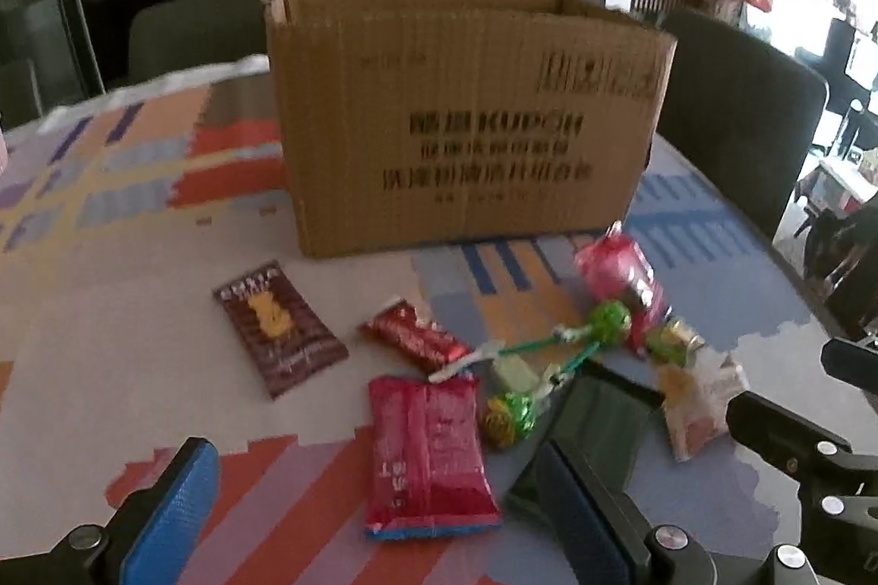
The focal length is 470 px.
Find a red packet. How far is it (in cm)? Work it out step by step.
Position in the image: (429, 467)
Edges: (372, 458), (482, 456)
Size in the image = √((482 - 372)² + (458 - 456)²) = 110 px
Actual size ≈ 4.8 cm
Depth = focal length × actual size / size in the image = 470 × 4.8 / 110 = 20.5 cm
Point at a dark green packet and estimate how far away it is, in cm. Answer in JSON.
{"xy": [592, 433], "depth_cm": 20.0}
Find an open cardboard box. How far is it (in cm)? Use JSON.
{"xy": [471, 121], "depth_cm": 23.3}
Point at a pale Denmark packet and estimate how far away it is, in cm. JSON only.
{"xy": [699, 403], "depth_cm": 19.0}
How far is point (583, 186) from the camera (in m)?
0.273
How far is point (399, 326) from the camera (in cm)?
23.7
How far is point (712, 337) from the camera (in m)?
0.244
